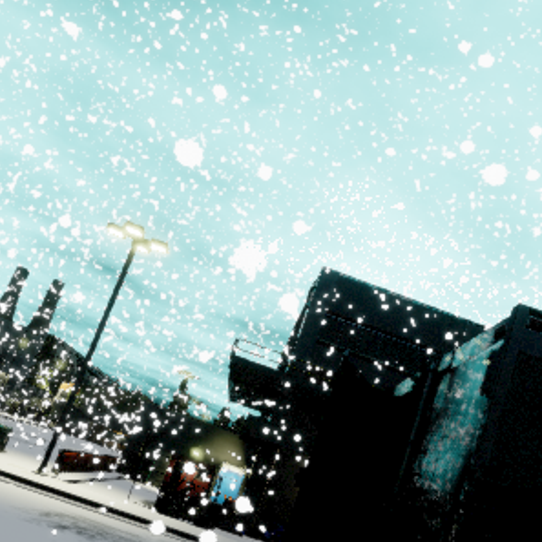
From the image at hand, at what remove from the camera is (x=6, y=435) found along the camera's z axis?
24.2 meters

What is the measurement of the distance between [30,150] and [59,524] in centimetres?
898

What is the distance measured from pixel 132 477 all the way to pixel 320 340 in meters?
15.1

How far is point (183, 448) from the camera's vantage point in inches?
1478

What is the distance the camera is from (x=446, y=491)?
278 centimetres

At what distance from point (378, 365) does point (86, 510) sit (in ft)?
53.9

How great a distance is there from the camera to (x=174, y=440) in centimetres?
3768

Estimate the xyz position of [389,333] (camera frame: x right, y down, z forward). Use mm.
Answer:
(6819, 3785, 32984)

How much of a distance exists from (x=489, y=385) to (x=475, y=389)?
29 centimetres

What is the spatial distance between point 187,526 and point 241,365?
385 inches

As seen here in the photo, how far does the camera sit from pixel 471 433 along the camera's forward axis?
274 cm

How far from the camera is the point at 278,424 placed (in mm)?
30576

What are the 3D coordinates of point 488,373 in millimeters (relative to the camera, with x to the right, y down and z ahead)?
(1054, 510, 2741)

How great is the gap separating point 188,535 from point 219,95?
1554cm

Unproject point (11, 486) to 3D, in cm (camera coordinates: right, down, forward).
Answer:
(-812, 685, 1768)

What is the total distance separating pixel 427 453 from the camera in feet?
11.1

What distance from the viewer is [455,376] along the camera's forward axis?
11.3 feet

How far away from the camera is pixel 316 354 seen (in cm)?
3223
